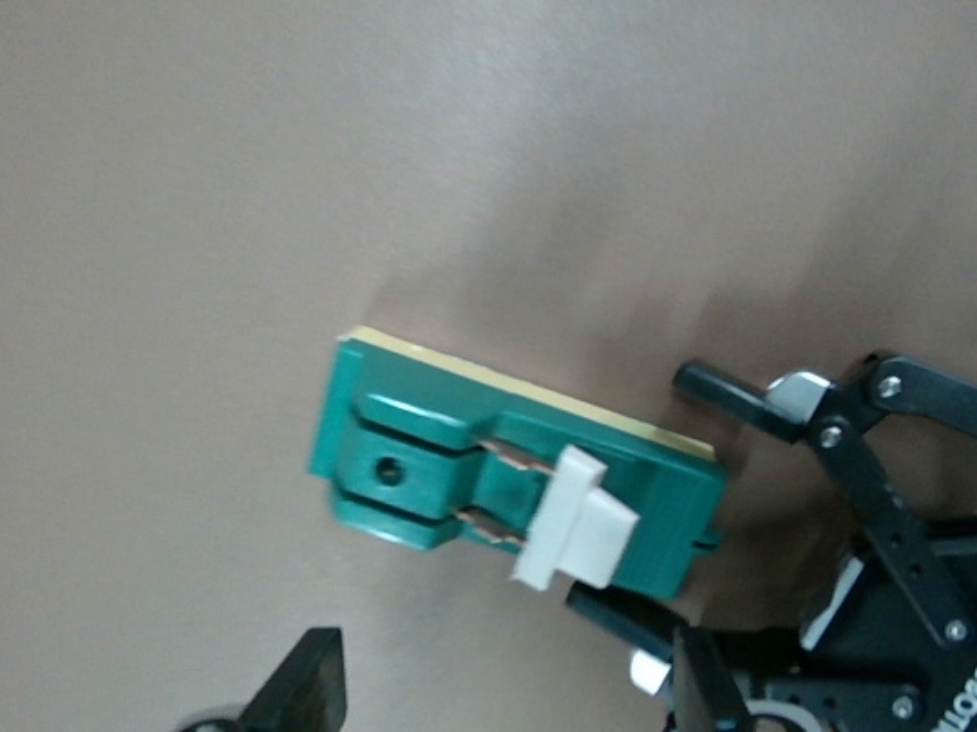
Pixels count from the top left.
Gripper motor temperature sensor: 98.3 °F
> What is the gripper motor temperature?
The gripper motor temperature is 98.3 °F.
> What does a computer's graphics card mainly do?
It mainly renders images and video for display on a screen.
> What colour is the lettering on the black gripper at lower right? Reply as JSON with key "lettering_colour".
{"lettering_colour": "white"}
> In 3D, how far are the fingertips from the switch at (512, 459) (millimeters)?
About 51 mm.
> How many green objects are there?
There is one green object.
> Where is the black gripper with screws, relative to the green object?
Next to it, on the right
